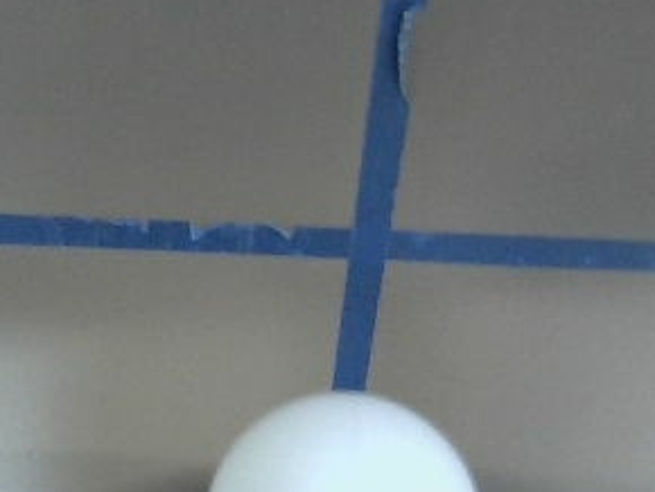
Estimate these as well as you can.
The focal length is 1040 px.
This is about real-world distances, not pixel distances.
Straight-line distance, pixel (396, 192) to pixel (470, 308): four centimetres.
Pixel (416, 86) has a depth from the camera of twenty-six centimetres.
Pixel (556, 457) lies at a distance from pixel (297, 274) of about eleven centimetres.
Of pixel (529, 23) and pixel (556, 457), the one farther from the camera is pixel (556, 457).
Between pixel (416, 86) and pixel (269, 217), the distance is five centimetres.
Pixel (297, 274) is at a depth of twenty-nine centimetres.
